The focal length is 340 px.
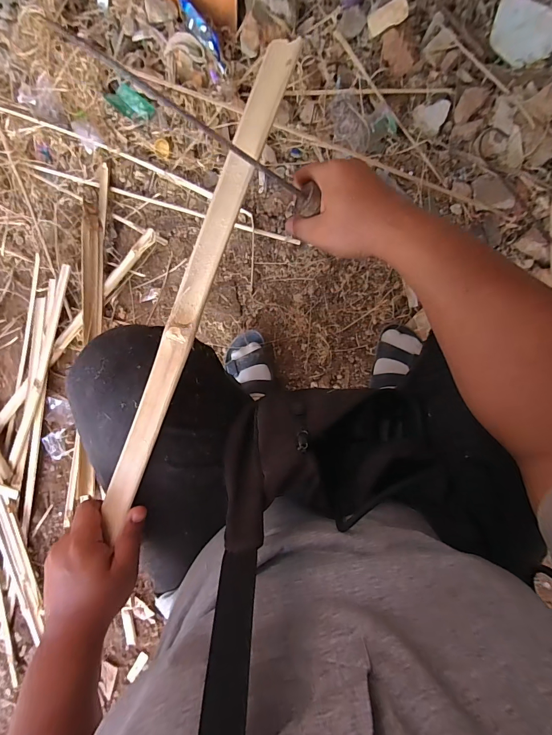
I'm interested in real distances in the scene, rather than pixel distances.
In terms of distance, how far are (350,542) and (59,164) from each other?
107.9cm

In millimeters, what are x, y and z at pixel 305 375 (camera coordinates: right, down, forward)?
(68, 17, 774)

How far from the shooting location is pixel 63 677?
0.300 meters

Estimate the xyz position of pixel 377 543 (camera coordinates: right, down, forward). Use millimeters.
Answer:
(82, 143, 275)

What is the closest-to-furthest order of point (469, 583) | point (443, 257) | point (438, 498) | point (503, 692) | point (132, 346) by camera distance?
1. point (503, 692)
2. point (469, 583)
3. point (443, 257)
4. point (438, 498)
5. point (132, 346)

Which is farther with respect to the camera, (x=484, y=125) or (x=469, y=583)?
(x=484, y=125)

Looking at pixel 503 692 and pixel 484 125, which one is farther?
pixel 484 125

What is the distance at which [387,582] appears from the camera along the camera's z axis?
0.248m

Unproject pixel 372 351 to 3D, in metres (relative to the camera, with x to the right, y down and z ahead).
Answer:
(0.215, -0.036, 0.755)

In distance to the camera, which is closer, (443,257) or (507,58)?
(443,257)

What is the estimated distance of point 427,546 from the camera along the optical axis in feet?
0.903

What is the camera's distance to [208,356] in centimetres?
41.4

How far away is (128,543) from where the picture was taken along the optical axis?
35.0 centimetres

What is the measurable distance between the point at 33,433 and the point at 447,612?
0.929 meters

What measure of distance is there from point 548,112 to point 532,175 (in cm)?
12.8

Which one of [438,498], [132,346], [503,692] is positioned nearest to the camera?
[503,692]

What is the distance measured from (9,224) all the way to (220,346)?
650mm

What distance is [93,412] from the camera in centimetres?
35.7

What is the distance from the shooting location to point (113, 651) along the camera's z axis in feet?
2.584

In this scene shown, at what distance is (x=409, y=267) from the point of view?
28.9 centimetres

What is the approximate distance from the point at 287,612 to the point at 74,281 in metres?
0.884

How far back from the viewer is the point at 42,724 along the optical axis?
28.3 cm

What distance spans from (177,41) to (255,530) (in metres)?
1.028
